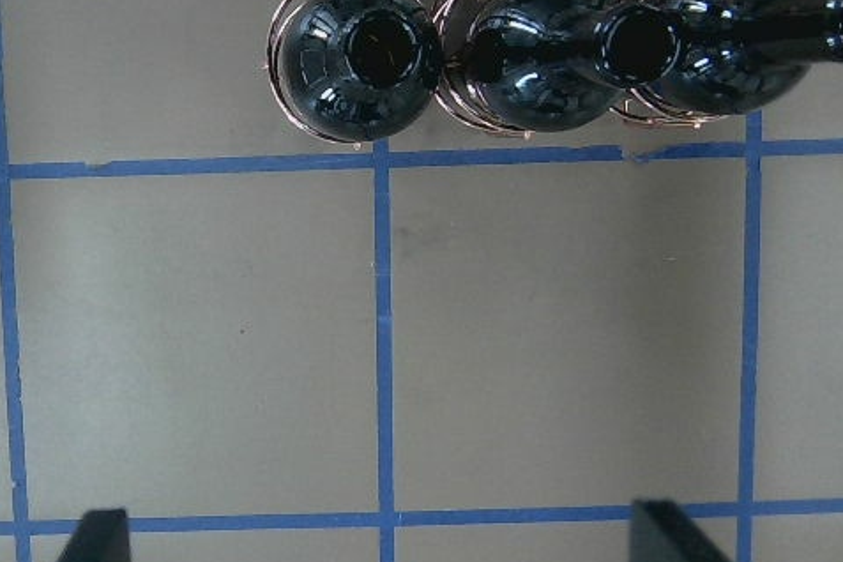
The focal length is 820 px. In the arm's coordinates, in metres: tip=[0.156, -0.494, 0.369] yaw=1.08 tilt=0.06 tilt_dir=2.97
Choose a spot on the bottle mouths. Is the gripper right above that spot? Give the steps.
Bottle mouths: pixel (354, 60)
Where the gripper would land: (344, 290)
Offset right in the picture ≈ 0.001 m
Offset up in the picture ≈ 0.107 m
Picture right, in the arm's axes = (cos(yaw), sin(yaw)) = (cos(1.08), sin(1.08)) = (0.471, 0.882)
Picture up, in the arm's axes = (-sin(yaw), cos(yaw)) = (-0.882, 0.471)
Move = offset right × picture right + offset up × picture up = 0.001 × (0.471, 0.882) + 0.107 × (-0.882, 0.471) = (-0.094, 0.051) m
New position = tip + move = (0.156, -0.494) + (-0.094, 0.051) = (0.062, -0.443) m
Distance to move = √((-0.094)² + 0.051²) = 0.107 m
Lined up (within 0.02 m)? 0.107 ≥ 0.02, so no
